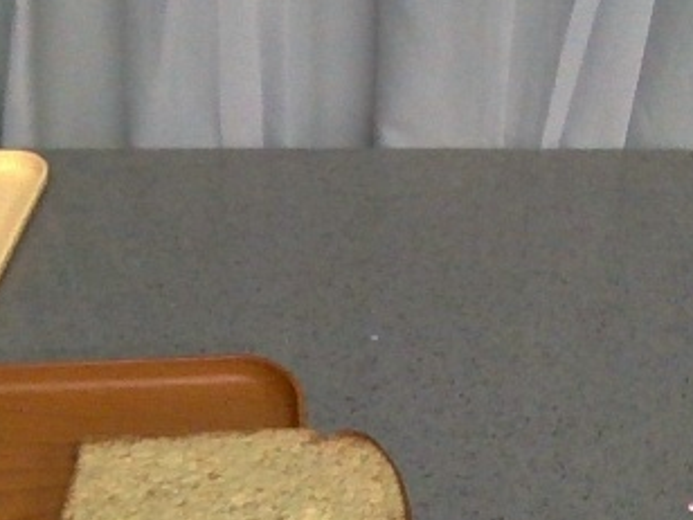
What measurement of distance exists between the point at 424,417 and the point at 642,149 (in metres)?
0.338

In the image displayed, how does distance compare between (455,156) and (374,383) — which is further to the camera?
(455,156)

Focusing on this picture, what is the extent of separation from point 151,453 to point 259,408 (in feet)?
0.237

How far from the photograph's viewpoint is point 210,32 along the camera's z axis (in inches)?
24.22

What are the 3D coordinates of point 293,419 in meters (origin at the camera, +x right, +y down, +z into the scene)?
(-0.026, 0.077, 0.434)

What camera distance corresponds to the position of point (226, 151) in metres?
0.667

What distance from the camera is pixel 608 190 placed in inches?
25.00

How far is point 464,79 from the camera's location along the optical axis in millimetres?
632

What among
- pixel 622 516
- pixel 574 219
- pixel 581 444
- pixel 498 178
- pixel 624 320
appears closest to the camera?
pixel 622 516

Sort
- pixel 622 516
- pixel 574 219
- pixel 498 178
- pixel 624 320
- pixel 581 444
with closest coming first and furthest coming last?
pixel 622 516 → pixel 581 444 → pixel 624 320 → pixel 574 219 → pixel 498 178

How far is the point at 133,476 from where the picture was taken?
0.378 meters

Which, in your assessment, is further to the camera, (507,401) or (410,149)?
(410,149)

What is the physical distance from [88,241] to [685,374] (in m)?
0.358

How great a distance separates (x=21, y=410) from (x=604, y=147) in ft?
1.492

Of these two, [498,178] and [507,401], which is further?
[498,178]

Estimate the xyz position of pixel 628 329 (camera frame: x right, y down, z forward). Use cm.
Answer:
(15.6, 3.9, 51.0)

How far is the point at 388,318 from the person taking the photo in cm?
50.9

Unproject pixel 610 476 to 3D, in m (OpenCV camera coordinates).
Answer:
(0.121, 0.099, 0.421)

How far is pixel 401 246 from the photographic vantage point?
570mm

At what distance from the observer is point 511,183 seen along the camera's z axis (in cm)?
63.8

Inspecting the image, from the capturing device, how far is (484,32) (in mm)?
605

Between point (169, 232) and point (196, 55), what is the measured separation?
13.6cm

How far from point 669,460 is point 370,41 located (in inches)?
14.02
